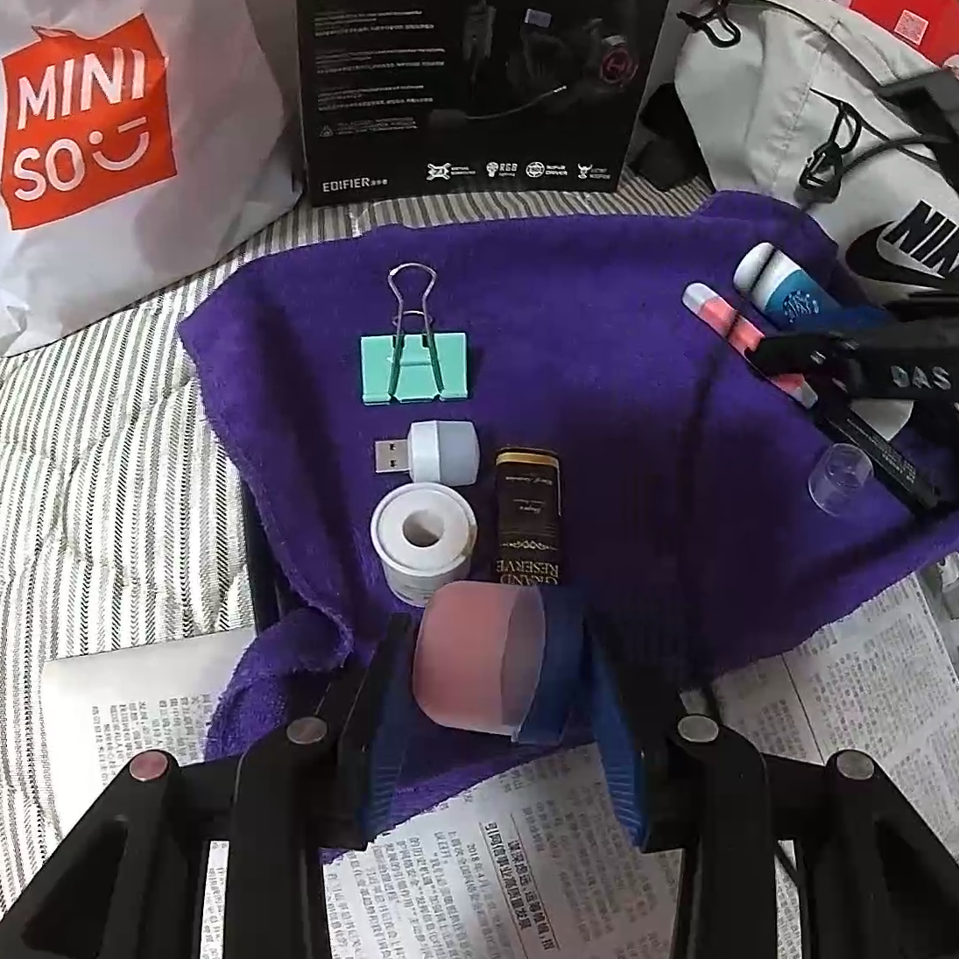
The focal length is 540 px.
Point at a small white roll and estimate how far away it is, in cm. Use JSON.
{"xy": [422, 525], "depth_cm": 15.7}
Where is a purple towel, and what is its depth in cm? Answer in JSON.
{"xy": [588, 355], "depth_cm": 23.4}
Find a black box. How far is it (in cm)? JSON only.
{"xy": [427, 78], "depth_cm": 23.0}
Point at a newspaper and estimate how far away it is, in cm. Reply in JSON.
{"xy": [510, 900], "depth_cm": 12.8}
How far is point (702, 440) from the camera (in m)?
0.217
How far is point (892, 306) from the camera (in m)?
0.193
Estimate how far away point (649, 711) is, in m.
0.080
